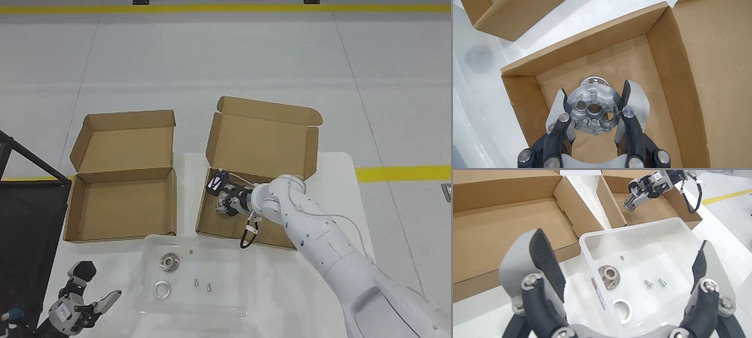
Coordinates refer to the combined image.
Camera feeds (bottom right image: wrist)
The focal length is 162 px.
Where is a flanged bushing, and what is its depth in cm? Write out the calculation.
Pixel: (609, 276)
Endpoints: (605, 265), (615, 287)
Size in the image = √((615 − 605)² + (287 − 265)²) = 24 px
Real size ≈ 5.6 cm
Depth = focal length × real size / size in the image = 162 × 5.6 / 24 = 37.8 cm
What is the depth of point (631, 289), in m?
0.379
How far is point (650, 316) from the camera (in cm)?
35.2
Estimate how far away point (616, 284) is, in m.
0.371
